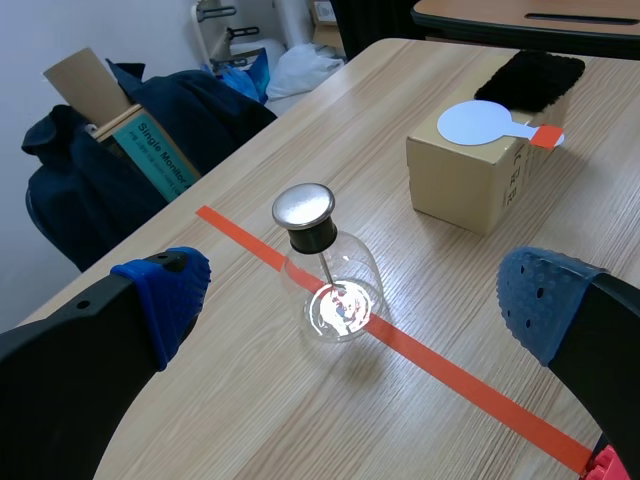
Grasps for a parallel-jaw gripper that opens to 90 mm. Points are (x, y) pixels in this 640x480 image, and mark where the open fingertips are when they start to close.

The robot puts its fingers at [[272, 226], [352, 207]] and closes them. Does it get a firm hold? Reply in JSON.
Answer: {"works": true}

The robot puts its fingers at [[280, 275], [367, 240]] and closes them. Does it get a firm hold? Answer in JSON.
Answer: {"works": false, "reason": "slips"}

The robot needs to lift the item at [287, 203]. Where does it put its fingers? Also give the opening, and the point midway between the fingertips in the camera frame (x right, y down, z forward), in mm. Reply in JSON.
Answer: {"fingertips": [[272, 245], [352, 212]], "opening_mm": 71, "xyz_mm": [-9, -16, 322]}

